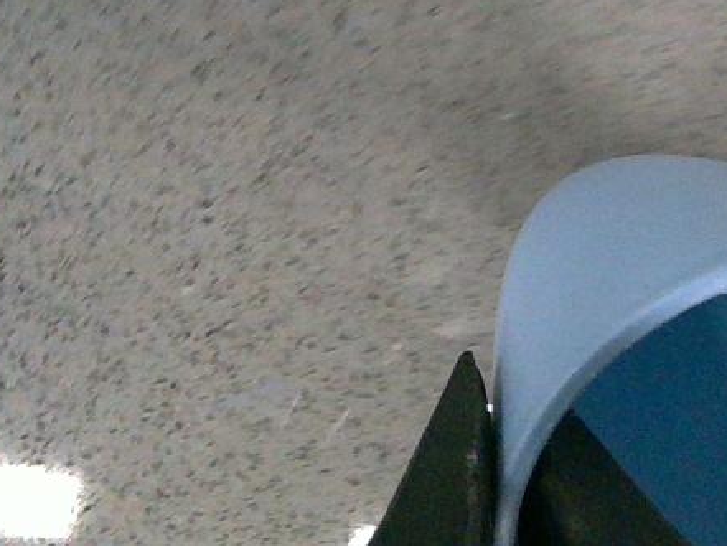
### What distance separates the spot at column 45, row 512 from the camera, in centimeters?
Roughly 21.2 cm.

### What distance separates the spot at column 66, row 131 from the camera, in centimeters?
Roughly 20.5 cm.

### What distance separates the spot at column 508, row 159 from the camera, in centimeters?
Roughly 20.8 cm.

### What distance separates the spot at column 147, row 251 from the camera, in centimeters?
Roughly 20.7 cm.

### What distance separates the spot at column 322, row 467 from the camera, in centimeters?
Roughly 21.3 cm.

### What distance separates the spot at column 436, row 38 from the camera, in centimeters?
Roughly 20.6 cm.

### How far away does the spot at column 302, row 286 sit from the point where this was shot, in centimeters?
Roughly 20.9 cm.

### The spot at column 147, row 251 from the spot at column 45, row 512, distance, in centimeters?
Roughly 8.5 cm.

